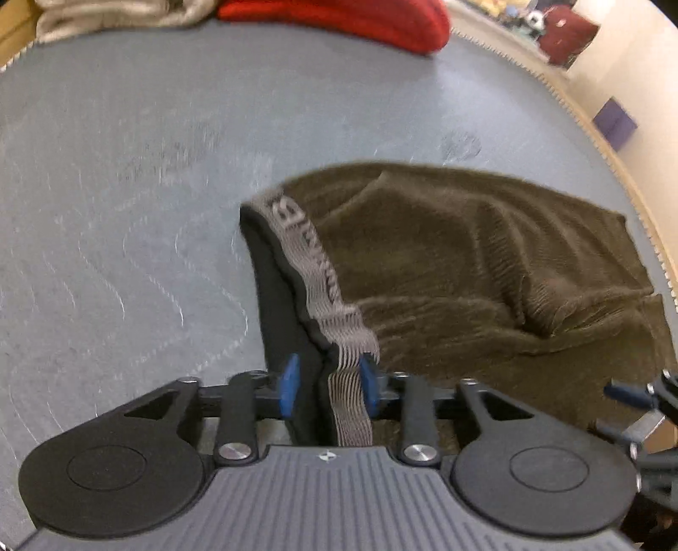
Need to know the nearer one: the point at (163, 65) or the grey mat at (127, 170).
The grey mat at (127, 170) is nearer.
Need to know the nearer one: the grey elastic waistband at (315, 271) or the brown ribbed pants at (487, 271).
The grey elastic waistband is nearer.
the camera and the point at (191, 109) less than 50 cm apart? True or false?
True.
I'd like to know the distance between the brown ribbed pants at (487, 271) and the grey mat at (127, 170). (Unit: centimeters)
Roughly 41.6 cm in a straight line.
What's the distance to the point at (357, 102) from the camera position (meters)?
0.438 m, roughly.
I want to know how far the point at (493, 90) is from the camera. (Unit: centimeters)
68.8 cm from the camera.
